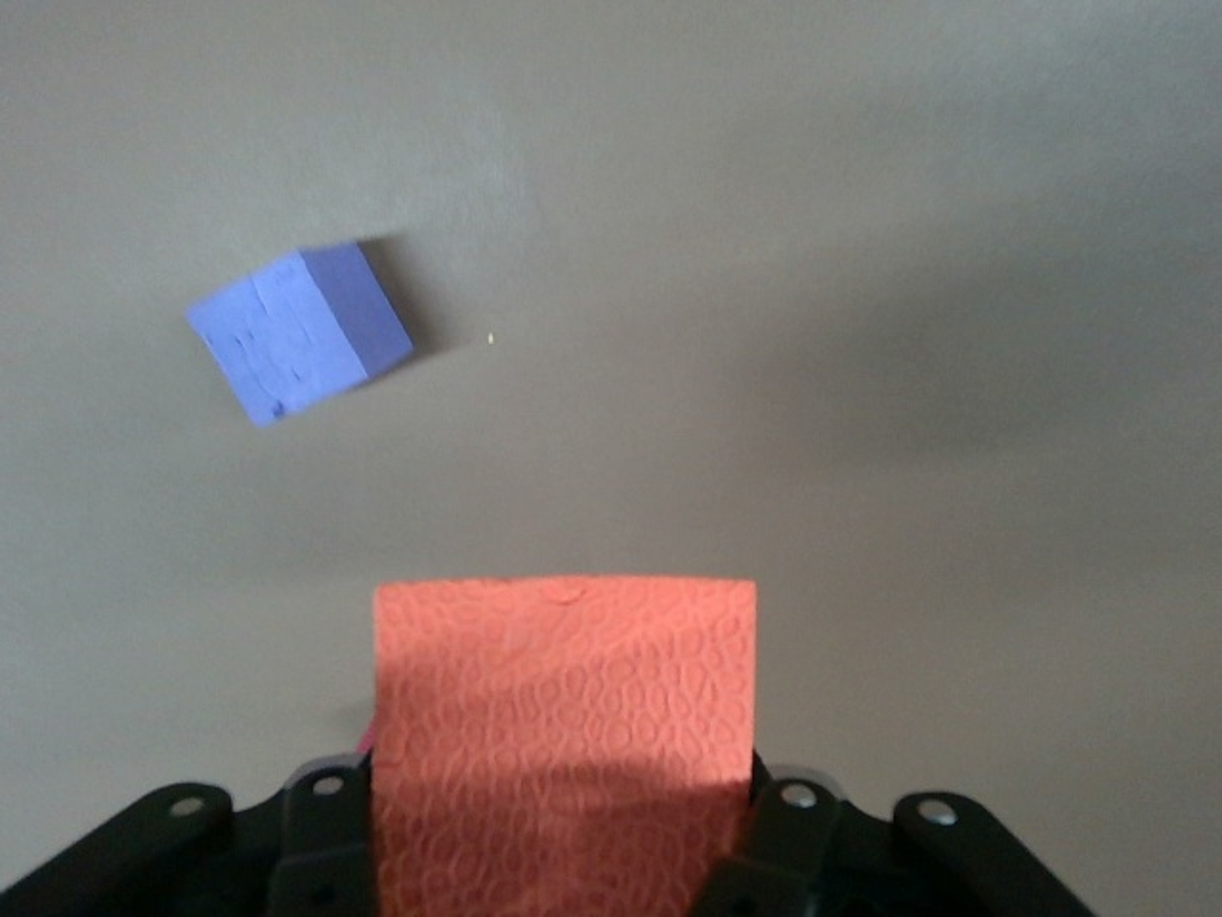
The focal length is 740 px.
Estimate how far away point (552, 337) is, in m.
0.366
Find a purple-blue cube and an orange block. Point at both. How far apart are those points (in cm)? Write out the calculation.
Purple-blue cube: pixel (302, 329), depth ~ 31.5 cm
Orange block: pixel (562, 755), depth ~ 11.3 cm
Offset across the image ~ 16.3 cm
Depth offset = 31.5 - 11.3 = 20.2 cm
Distance = sqrt(offset across the image**2 + depth offset**2) = sqrt(16.3**2 + 20.2**2) = 26.0 cm
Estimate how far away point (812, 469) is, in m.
0.379
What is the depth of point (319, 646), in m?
0.449
